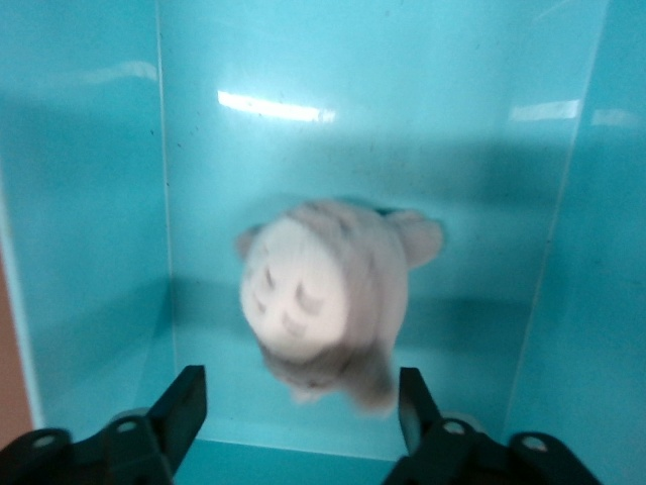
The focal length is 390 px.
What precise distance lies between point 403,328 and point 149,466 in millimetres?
176

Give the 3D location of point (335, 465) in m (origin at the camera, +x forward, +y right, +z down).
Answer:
(0.264, 0.006, 0.148)

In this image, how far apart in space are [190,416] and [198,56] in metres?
0.173

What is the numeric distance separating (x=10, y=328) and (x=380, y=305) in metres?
0.261

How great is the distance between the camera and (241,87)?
20.6 cm

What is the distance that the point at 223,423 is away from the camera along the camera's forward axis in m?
0.272

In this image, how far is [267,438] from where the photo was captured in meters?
0.273

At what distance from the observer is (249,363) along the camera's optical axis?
0.841 ft

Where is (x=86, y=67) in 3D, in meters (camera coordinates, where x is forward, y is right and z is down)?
(0.155, -0.096, -0.072)

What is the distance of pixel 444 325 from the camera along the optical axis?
23.9cm

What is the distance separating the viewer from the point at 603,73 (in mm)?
187

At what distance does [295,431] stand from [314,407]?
0.081ft

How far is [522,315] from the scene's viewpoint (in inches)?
9.17

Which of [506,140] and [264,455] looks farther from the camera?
[264,455]

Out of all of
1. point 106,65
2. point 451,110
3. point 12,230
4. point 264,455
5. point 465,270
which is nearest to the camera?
point 12,230

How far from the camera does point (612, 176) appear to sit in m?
0.177

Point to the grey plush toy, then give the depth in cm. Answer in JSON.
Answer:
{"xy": [327, 302], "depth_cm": 15.5}

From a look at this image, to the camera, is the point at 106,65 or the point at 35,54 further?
the point at 106,65
